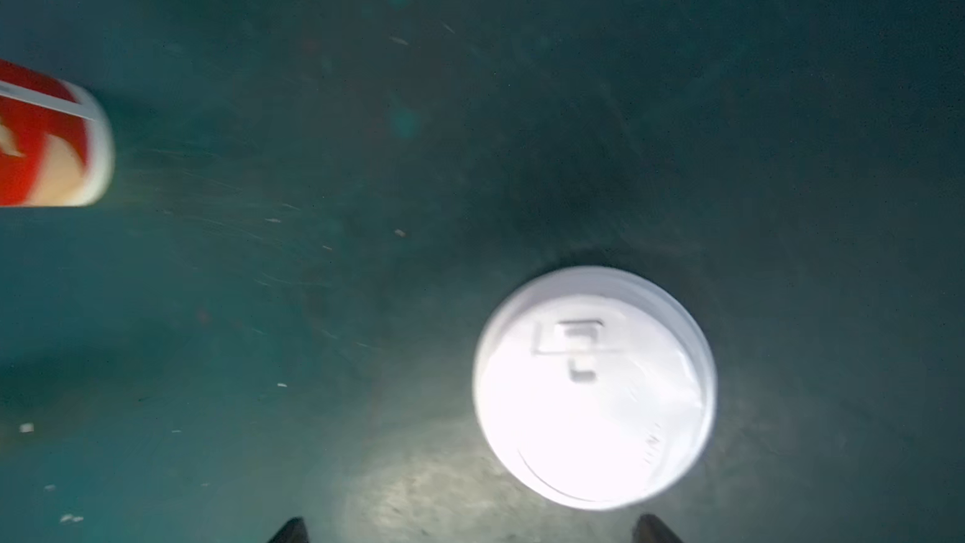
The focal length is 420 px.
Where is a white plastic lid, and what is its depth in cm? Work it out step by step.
Location: (595, 377)
Edge pixels: (473, 388), (716, 388)
Span in pixels = 716 - 473 = 243 px
True span ≈ 9.2 cm
Distance = focal length × true span / span in pixels = 420 × 9.2 / 243 = 15.9 cm
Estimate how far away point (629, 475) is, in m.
0.162
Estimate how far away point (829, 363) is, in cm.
14.9
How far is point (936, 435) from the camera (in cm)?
14.3
